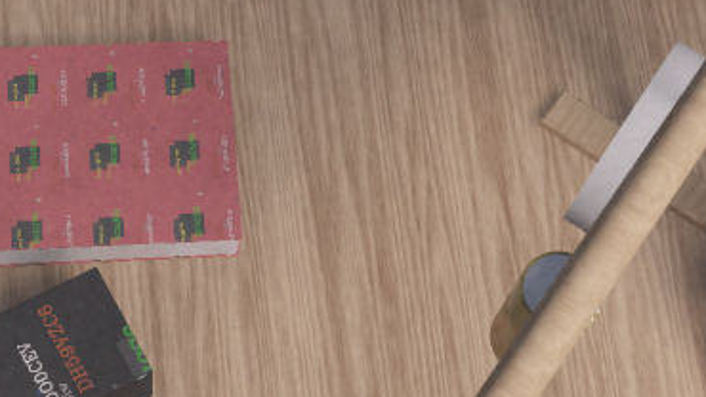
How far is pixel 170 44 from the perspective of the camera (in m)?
1.159

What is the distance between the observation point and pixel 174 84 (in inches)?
45.19

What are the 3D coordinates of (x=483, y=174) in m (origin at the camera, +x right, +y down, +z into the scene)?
(0.089, -0.016, 1.183)

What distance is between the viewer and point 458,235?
1.164 metres

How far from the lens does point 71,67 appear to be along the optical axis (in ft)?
3.753

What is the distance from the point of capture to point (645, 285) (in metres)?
1.166

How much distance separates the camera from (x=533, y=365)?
63.5 centimetres

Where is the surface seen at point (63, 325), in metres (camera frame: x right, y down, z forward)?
(-0.176, 0.077, 1.041)

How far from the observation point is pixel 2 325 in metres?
1.036

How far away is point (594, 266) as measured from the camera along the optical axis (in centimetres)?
65.3

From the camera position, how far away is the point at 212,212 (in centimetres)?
111.6
